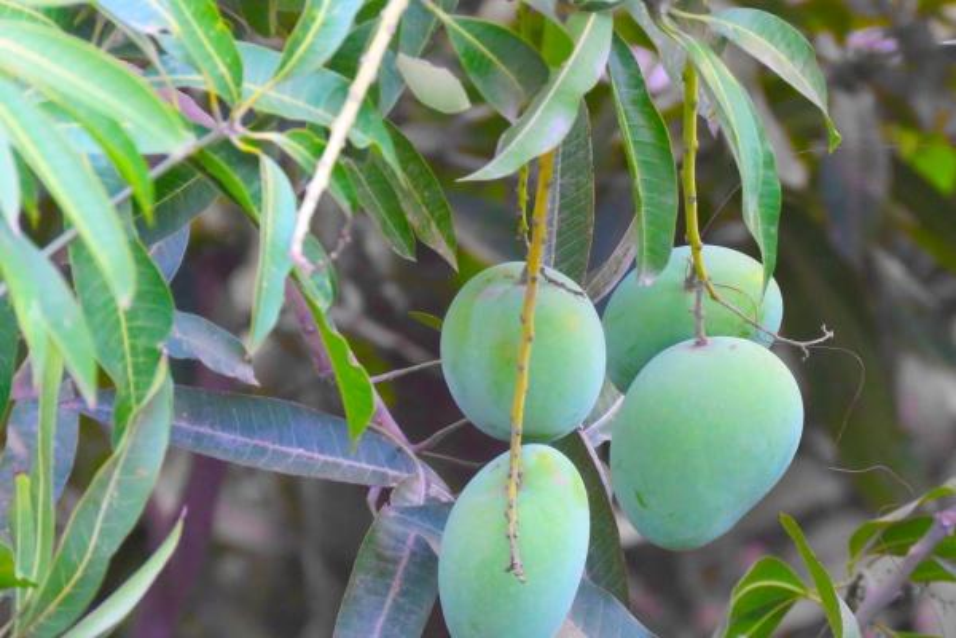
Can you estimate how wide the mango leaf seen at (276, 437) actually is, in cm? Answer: 3.4 centimeters
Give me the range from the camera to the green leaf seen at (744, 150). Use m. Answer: 1.090 meters
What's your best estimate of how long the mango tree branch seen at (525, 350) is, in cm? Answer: 17.5 centimeters
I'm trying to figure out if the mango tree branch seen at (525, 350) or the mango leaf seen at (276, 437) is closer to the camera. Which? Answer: the mango tree branch
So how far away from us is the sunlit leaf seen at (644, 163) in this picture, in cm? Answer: 111.9 centimeters
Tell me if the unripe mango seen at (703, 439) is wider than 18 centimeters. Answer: nope
